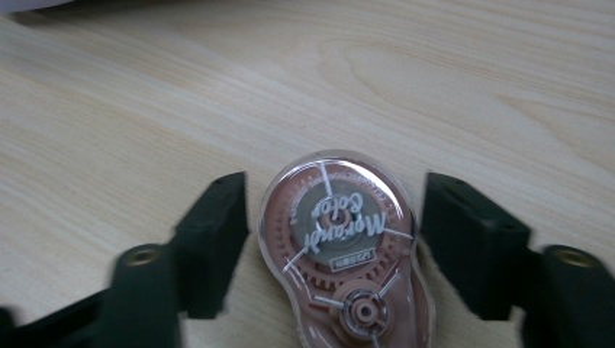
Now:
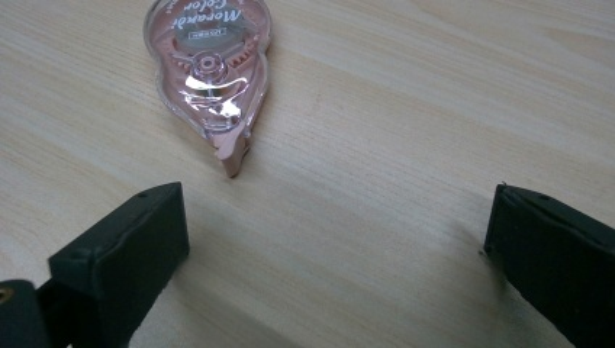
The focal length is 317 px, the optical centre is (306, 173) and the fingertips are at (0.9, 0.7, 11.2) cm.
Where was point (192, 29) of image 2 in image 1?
[330, 252]
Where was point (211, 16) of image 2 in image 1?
[350, 227]
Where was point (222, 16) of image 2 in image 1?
[364, 226]
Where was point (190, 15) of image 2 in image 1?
[323, 226]
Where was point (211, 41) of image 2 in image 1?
[355, 266]
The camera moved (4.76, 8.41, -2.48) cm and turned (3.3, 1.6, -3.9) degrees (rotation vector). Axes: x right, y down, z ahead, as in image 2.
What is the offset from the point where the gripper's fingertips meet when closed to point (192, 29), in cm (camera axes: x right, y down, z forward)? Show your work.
Same point in image 1: (330, 252)
Lens distortion: small
Corrected for the turn = (330, 252) rotated by (-3.3, -1.6, 3.9) degrees = (315, 273)
Disparity in y = 273 - 29 = 244 px
Pixels from centre = 273 - 173 = 100 px
Depth = (focal length × move down - pixels from centre × move ahead) / disparity = (317 × 8.41 - 100 × (-2.48)) / 244 = (2665.97 - (-248)) / 244 = 2913.97 / 244 = 11.9 cm
Right of the camera = (x - centre x) × depth / focal length = (192 - 306) × 11.9 / 317 = -4.3 cm
Down from the camera = (y - centre y) × depth / focal length = (29 - 173) × 11.9 / 317 = -5.4 cm
From the fingertips = (right, down, depth) - fingertips = (-4.3, -5.4, 11.9) - (0.9, 0.7, 11.2) = (-5.2, -6.1, 0.7) cm
Between the fingers? no
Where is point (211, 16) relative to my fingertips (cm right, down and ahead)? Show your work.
Same point in image 1: (350, 227)
Lens distortion: small
Corrected for the turn = (350, 227) rotated by (-3.3, -1.6, 3.9) degrees = (337, 248)
Disparity in y = 248 - 16 = 232 px
Pixels from centre = 248 - 173 = 75 px
Depth = (focal length × move down - pixels from centre × move ahead) / disparity = (317 × 8.41 - 75 × (-2.48)) / 232 = (2665.97 - (-186)) / 232 = 2851.97 / 232 = 12.3 cm
Right of the camera ≈ -3.8 cm
Down from the camera ≈ -6.2 cm
From the fingertips = (right, down, depth) - fingertips = (-3.8, -6.2, 12.3) - (0.9, 0.7, 11.2) = (-4.7, -6.9, 1.1) cm
Between the fingers? no
